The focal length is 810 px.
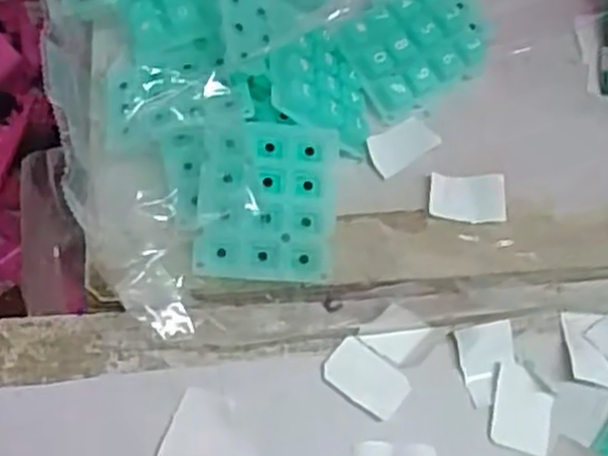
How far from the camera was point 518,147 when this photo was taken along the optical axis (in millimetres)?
341

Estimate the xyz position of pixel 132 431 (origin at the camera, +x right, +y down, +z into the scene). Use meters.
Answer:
(-0.060, 0.070, 0.280)

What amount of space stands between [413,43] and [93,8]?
13.8 centimetres

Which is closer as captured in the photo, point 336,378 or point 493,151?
point 336,378

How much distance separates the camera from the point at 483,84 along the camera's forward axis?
14.10 inches

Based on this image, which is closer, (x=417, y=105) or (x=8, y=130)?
(x=417, y=105)

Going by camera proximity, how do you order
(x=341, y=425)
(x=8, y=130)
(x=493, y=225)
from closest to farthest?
(x=341, y=425) → (x=493, y=225) → (x=8, y=130)

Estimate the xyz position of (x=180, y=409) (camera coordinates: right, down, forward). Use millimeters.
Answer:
(-44, 64, 285)

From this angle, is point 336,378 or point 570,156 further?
point 570,156

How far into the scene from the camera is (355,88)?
1.118ft

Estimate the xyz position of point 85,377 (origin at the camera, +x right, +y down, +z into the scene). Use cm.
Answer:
(-7.9, 5.4, 29.0)

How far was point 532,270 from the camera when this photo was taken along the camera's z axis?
0.316 meters

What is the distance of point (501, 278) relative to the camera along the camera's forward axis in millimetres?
314

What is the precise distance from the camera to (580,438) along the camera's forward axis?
11.46 inches

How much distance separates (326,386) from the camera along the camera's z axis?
11.58 inches

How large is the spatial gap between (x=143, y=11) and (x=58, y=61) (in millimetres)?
48

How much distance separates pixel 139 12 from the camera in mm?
342

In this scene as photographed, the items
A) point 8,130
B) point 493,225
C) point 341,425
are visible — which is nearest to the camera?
point 341,425

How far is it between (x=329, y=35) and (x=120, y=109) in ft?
0.302

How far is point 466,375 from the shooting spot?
0.295m

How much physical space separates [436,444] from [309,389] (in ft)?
0.158

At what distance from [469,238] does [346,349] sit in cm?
6.6

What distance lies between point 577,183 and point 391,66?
0.090 metres
